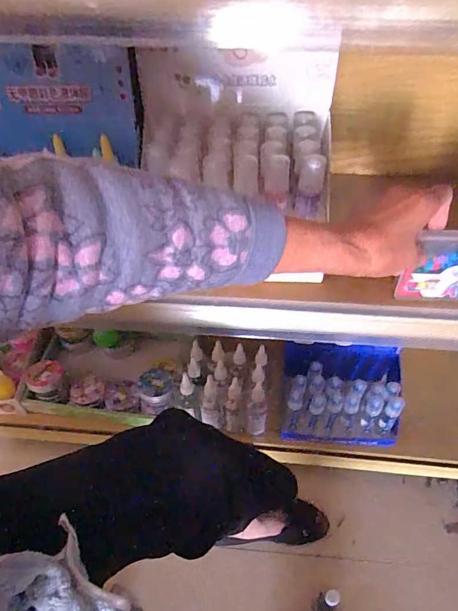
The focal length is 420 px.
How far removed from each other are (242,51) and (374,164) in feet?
0.924

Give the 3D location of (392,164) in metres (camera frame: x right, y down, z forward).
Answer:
(0.241, -0.195, 0.695)

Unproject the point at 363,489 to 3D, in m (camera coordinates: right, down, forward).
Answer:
(0.263, 0.365, 0.772)

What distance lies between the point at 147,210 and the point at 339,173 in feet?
1.641

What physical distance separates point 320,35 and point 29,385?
664 mm

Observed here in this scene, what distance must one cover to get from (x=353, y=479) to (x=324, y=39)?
68.3 centimetres

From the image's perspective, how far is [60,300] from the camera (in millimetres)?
269

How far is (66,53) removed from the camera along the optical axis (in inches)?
19.76

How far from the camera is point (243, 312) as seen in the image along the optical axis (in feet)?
1.669

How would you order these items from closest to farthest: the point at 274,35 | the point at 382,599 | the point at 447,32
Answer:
the point at 447,32 → the point at 274,35 → the point at 382,599

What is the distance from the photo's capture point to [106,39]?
1.094 ft

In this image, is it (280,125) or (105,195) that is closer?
(105,195)

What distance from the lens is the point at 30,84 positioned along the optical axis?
1.731ft

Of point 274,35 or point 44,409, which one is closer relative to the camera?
point 274,35

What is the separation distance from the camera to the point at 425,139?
26.21 inches

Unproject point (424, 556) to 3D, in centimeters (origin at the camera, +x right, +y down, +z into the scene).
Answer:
(36.0, 46.3, 70.1)

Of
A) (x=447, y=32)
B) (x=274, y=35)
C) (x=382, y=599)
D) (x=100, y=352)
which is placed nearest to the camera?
(x=447, y=32)

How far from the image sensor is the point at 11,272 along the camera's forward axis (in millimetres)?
218

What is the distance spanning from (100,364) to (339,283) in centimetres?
55.5

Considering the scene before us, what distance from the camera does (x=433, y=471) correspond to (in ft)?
2.357

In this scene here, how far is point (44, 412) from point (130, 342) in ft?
0.710

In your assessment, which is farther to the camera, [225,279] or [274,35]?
[274,35]

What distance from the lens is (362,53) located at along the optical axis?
1.947ft
